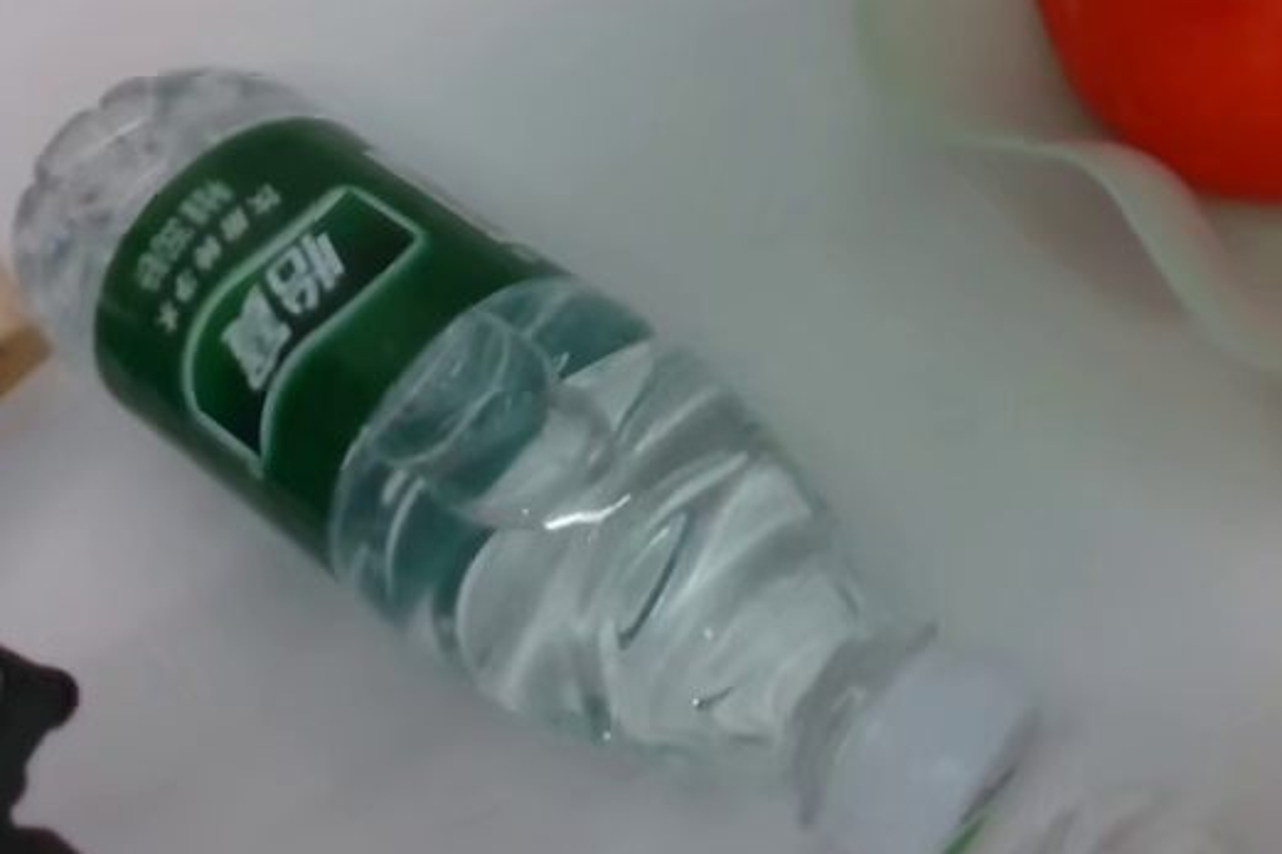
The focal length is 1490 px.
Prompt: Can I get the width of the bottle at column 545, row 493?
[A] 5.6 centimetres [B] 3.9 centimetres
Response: A

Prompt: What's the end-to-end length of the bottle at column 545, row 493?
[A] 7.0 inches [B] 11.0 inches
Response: A

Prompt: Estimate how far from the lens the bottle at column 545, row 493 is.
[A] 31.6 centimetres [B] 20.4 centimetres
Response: B

